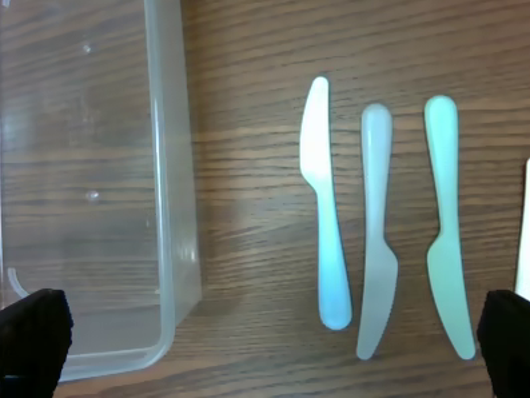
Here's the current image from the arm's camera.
### Quick one: gripper-relative move to the container seen at (19,6), all three components? [centimeters] Digits only. Positive means right and up and forward.
(-21.3, 3.5, 30.9)

### Say whether the pale green knife seen at (439,115) is left of the gripper. Yes or no?
no

### Relative to the gripper, is the white plastic utensil seen at (377,130) on the left? Yes or no?
no

### Say the depth of the pale green knife seen at (439,115). [centimeters] Digits only.
30.2

### What's the remaining forward stroke to the white plastic utensil seen at (377,130)? [centimeters] Digits only.
21.5

